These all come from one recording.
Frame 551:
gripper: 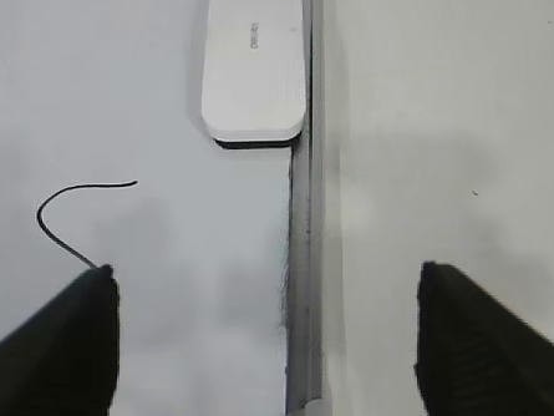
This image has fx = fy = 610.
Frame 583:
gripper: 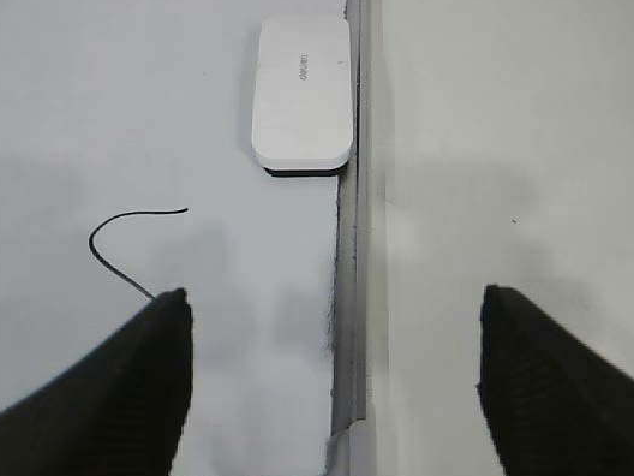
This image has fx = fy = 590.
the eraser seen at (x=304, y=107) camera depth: 35.5 cm.
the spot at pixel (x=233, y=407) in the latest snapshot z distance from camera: 29.0 cm.
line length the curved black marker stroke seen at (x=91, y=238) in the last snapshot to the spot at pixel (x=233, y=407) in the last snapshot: 13.0 cm.
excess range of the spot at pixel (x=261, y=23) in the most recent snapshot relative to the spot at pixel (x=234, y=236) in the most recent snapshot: 10.0 cm.
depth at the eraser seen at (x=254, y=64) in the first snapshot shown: 36.1 cm.
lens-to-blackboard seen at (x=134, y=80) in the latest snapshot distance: 40.9 cm.
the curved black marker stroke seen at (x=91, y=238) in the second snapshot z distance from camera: 34.2 cm.
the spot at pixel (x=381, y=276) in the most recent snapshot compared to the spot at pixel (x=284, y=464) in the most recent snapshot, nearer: The spot at pixel (x=284, y=464) in the most recent snapshot.
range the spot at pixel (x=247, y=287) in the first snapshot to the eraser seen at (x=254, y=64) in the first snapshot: 13.4 cm.
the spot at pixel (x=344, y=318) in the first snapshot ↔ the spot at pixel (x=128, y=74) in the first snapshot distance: 21.2 cm.
